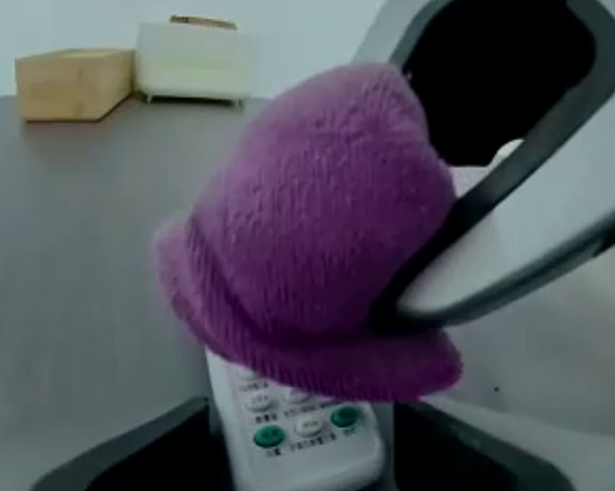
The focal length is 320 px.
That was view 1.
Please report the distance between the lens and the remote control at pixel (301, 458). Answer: 3.2 inches
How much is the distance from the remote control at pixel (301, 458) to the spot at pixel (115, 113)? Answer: 19.3 inches
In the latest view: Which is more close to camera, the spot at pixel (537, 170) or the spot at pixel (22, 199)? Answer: The spot at pixel (537, 170)
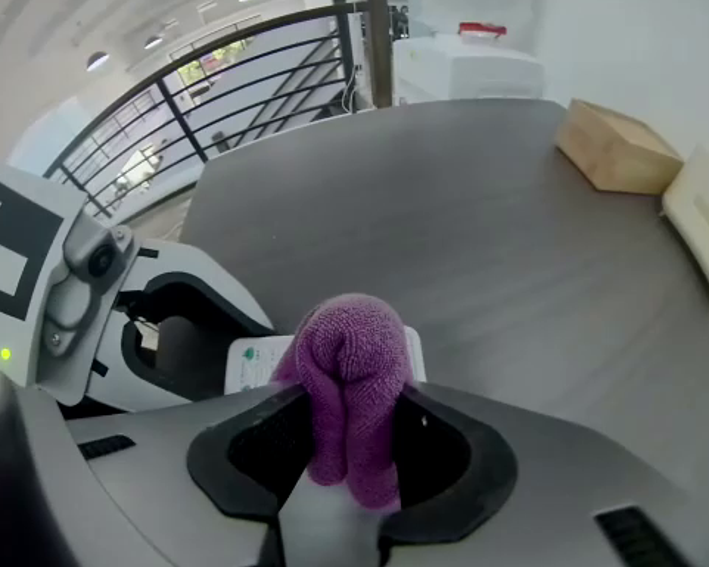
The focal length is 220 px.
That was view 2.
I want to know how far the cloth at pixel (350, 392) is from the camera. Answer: 3.3 inches
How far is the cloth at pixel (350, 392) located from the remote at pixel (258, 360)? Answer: 3.3 inches
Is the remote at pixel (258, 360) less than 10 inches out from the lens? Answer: Yes
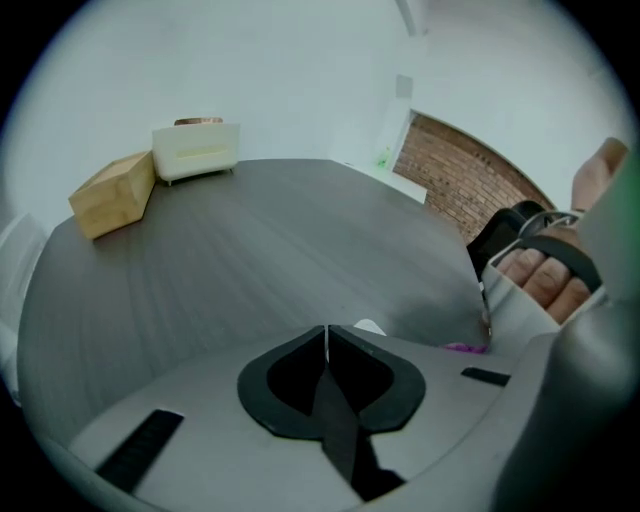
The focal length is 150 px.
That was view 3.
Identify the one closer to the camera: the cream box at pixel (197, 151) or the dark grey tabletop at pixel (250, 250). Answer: The dark grey tabletop
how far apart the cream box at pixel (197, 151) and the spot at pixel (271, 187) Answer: 7.5 inches
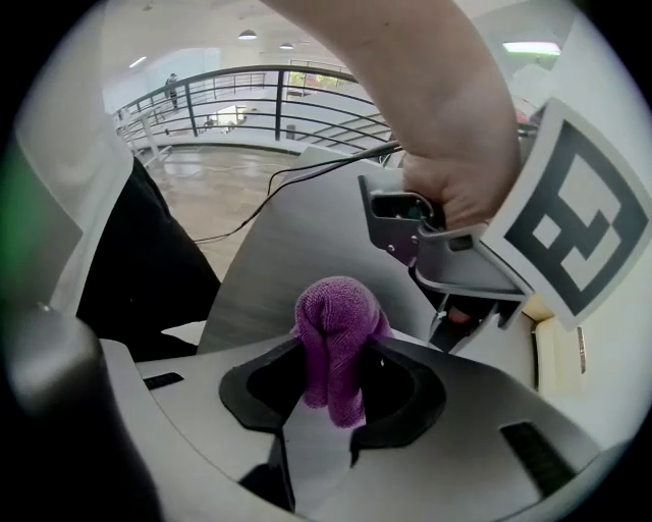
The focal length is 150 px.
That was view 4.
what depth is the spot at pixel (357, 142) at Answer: 86.0 inches
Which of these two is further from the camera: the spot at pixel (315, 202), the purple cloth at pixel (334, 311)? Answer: The spot at pixel (315, 202)
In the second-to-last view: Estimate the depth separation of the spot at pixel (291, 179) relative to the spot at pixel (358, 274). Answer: 7.9 inches
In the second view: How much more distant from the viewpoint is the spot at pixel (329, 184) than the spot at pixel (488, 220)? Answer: 2.1 inches
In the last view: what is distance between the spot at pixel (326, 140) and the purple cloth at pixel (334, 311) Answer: 112.8 inches
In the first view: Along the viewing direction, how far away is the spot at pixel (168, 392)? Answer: 4.3 inches
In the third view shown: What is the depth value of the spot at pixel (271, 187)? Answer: 12.6 inches
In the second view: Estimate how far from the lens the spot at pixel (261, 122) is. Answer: 80.7 inches
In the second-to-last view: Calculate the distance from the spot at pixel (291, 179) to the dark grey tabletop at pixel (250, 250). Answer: 11.7 inches
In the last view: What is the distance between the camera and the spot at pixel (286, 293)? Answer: 6.1 inches
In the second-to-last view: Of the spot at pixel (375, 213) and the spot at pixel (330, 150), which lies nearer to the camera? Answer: The spot at pixel (375, 213)
